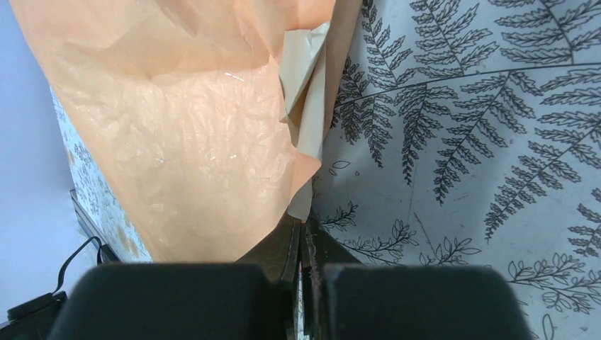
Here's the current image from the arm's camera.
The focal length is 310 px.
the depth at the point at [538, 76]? 0.080 m
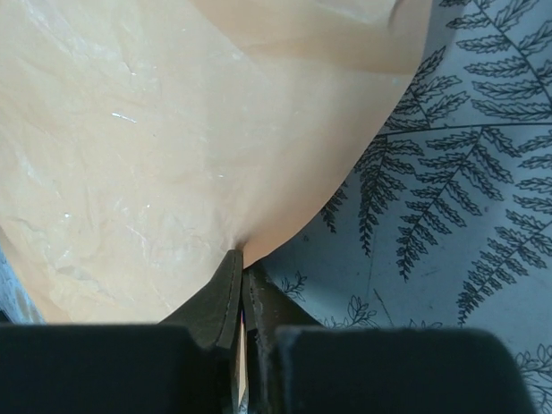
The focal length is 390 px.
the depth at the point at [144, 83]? 0.146 m
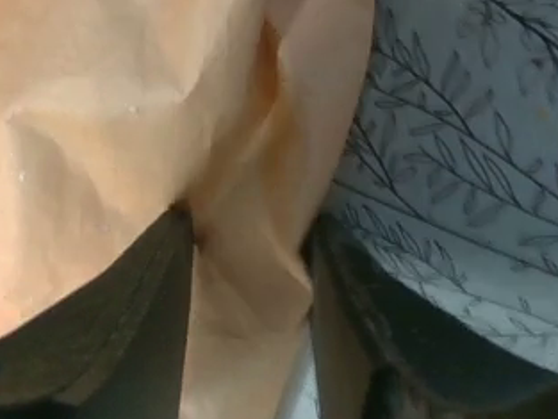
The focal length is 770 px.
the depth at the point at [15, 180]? 0.147 m
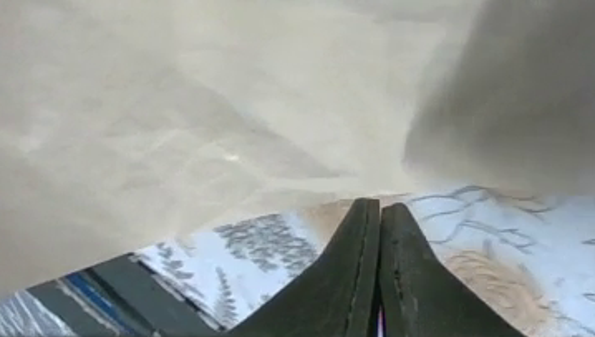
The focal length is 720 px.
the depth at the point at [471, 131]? 0.146 m
